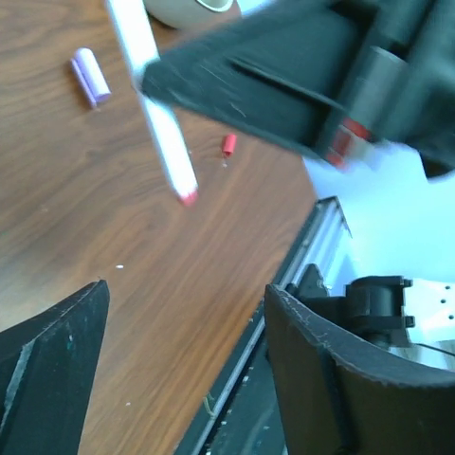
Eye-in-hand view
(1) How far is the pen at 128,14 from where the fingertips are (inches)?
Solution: 4.1
